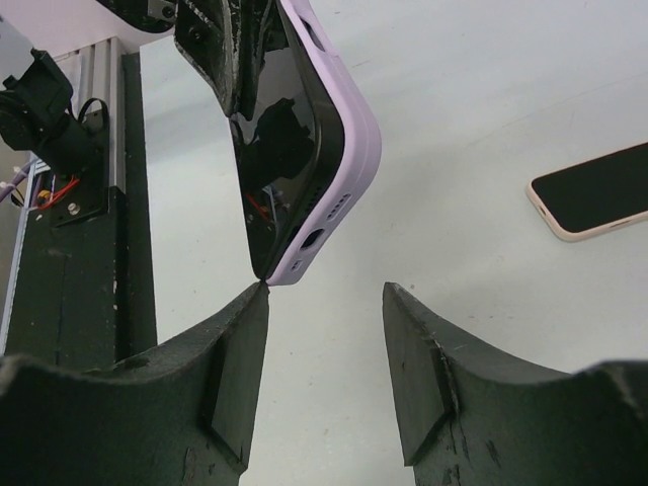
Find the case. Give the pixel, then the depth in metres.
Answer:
(349, 122), 0.104 metres

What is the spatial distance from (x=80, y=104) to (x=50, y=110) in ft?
0.662

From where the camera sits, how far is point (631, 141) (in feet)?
1.321

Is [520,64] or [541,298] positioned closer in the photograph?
[541,298]

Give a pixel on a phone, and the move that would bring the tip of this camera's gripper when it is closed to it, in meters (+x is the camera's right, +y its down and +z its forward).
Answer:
[271,152], offset (-0.018, -0.049, -0.012)

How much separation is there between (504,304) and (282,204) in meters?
0.279

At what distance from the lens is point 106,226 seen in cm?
46.3

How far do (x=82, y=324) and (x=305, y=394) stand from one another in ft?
0.803

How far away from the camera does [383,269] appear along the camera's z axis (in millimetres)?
378

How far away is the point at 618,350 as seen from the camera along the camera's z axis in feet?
1.004

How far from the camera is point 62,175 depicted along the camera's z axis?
0.496m

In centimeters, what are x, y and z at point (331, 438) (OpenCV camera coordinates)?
(0.2, 15.3, 31.1)

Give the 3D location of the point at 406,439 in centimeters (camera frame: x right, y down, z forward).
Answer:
(2.1, 5.2, 10.6)

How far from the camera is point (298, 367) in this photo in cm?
34.5

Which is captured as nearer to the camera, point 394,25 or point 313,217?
point 313,217

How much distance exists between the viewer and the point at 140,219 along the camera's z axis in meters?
0.474

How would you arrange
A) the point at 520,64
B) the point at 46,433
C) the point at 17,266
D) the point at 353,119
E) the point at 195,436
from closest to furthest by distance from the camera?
the point at 46,433, the point at 195,436, the point at 353,119, the point at 17,266, the point at 520,64

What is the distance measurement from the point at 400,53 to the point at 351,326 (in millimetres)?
391

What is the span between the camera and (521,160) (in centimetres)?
41.4
